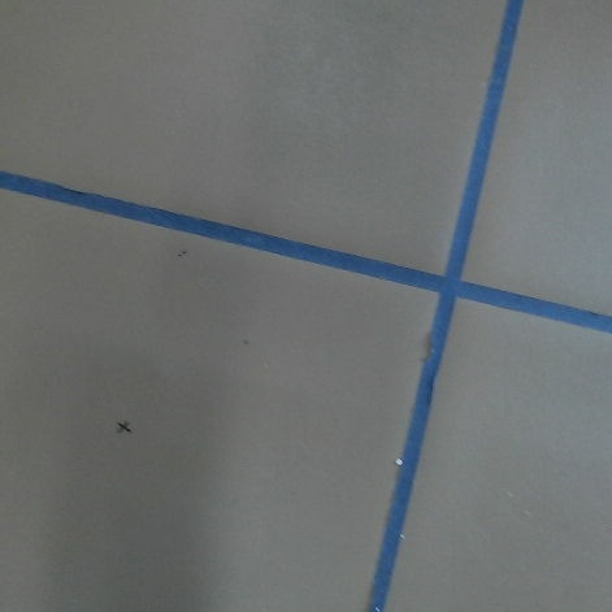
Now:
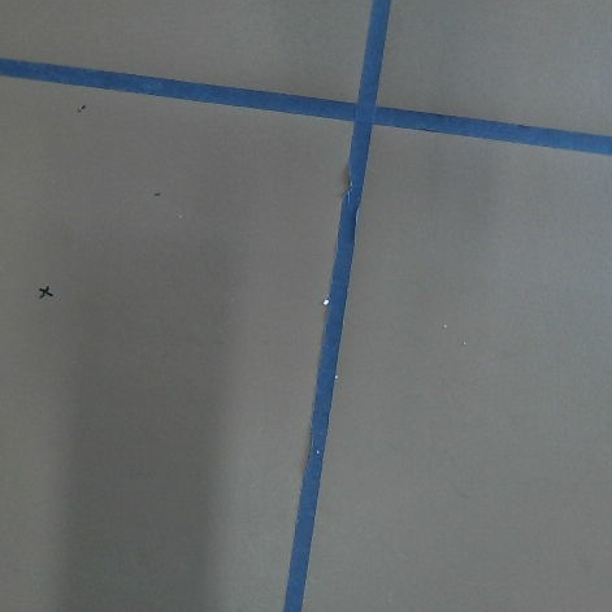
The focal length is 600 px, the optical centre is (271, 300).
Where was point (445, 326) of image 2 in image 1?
[509, 496]
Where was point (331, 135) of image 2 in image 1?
[417, 303]
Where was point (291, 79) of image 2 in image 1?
[384, 247]
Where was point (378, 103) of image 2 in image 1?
[464, 278]
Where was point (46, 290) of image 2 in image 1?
[125, 425]
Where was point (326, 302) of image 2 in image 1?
[399, 461]
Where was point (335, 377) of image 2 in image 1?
[401, 536]
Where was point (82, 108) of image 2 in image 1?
[182, 251]
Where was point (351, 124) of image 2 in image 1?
[436, 294]
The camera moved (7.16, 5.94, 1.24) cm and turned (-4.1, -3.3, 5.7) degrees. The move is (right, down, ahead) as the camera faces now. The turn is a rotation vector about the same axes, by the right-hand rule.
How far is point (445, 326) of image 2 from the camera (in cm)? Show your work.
Match in image 1: (509, 496)
Lens distortion: small
With the camera's turn undone = (509, 496) rotated by (4.1, 3.3, -5.7) degrees = (561, 428)
Disparity in x = 561 − 445 = 116 px
Pixels from centre = 561 − 271 = 290 px
Depth = (focal length × move right − pixels from centre × move ahead) ÷ disparity = (600 × 7.16 − 290 × 1.24) ÷ 116 = (4296 − 359.6) ÷ 116 = 3936.4 ÷ 116 = 33.9 cm
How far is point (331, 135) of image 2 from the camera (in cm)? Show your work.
Match in image 1: (417, 303)
Lens distortion: small
With the camera's turn undone = (417, 303) rotated by (4.1, 3.3, -5.7) degrees = (452, 243)
Disparity in x = 452 − 331 = 121 px
Pixels from centre = 452 − 271 = 181 px
Depth = (focal length × move right − pixels from centre × move ahead) ÷ disparity = (600 × 7.16 − 181 × 1.24) ÷ 121 = (4296 − 224.44) ÷ 121 = 4071.56 ÷ 121 = 33.6 cm
